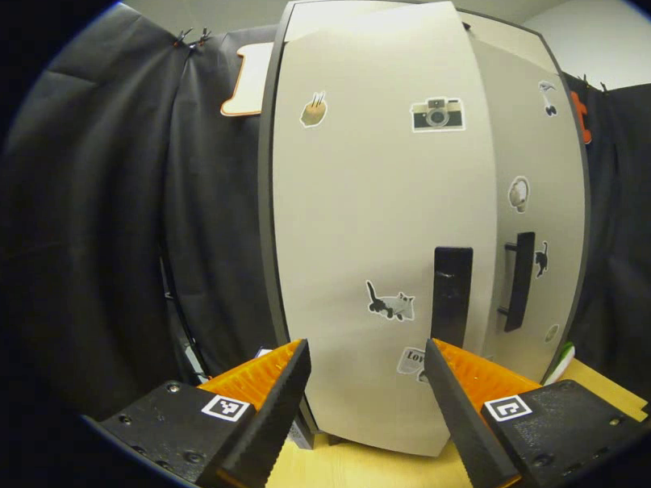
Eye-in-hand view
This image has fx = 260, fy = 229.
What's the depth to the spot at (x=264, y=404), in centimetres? 8.2cm
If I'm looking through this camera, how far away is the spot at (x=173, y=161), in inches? 24.3in
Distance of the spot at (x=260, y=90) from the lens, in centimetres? 59.1cm
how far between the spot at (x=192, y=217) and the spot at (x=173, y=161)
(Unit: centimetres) 19.4cm
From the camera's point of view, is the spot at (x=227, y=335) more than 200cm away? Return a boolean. false
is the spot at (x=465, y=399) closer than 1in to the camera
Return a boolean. false
